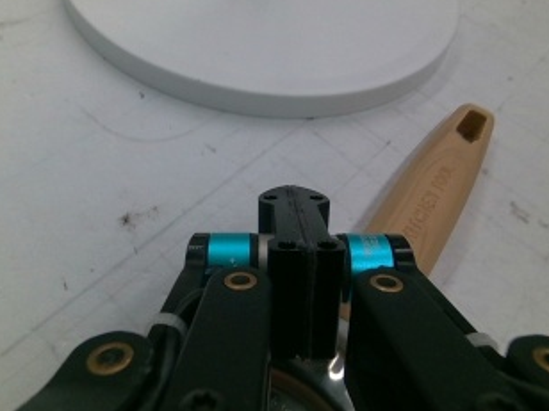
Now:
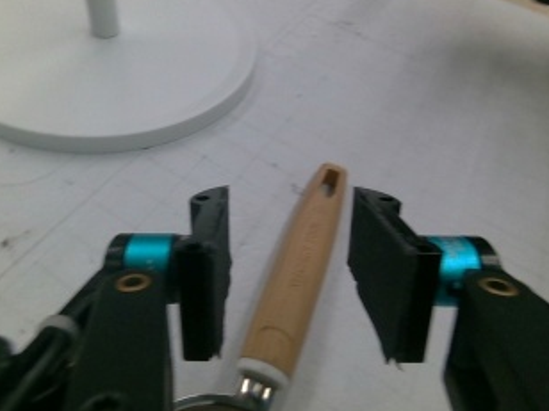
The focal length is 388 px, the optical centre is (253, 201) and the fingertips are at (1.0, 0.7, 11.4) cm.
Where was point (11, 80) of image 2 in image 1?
[150, 6]
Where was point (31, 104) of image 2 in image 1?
[172, 37]
